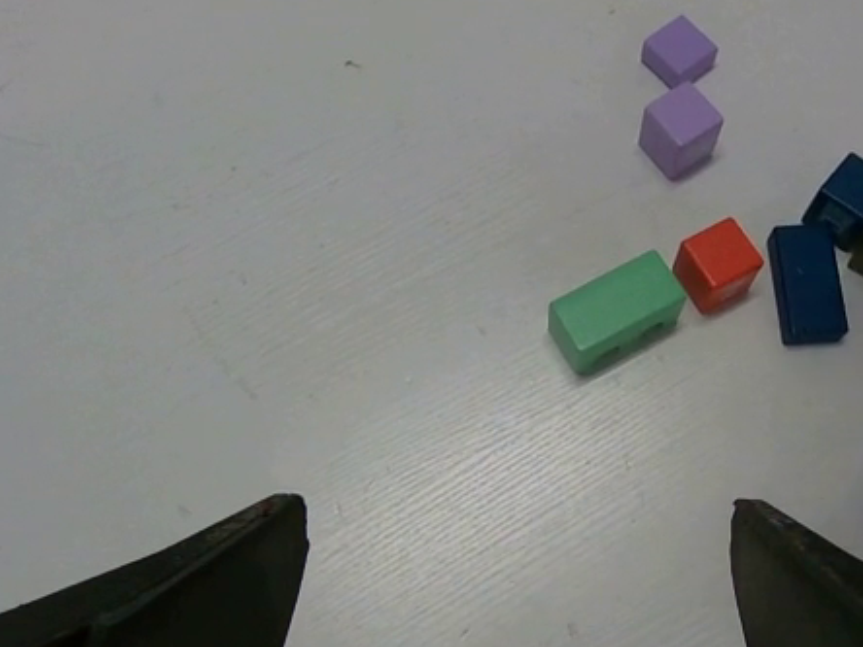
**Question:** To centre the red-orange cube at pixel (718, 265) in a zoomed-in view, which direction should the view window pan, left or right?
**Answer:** right

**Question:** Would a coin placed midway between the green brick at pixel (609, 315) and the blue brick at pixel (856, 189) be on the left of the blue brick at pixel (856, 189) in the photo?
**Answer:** yes

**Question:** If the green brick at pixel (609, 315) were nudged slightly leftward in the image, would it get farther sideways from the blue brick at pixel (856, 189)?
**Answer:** yes

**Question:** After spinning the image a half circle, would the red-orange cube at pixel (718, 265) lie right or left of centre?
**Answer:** left

